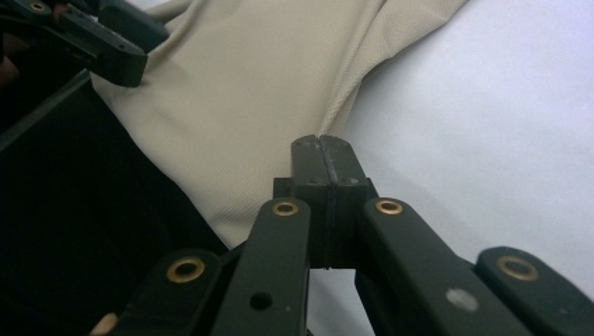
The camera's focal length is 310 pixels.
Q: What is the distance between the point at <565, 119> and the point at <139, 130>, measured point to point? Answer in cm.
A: roughly 20.5 cm
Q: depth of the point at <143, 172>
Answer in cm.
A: roughly 29.6 cm
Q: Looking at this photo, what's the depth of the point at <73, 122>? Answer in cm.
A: roughly 31.3 cm
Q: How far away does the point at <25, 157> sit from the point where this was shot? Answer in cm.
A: roughly 29.3 cm
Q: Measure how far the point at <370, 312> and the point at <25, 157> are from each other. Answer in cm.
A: roughly 35.9 cm
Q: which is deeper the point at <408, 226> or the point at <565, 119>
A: the point at <565, 119>
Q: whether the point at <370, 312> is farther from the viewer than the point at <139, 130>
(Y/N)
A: N
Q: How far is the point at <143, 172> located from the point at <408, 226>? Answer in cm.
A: roughly 28.7 cm
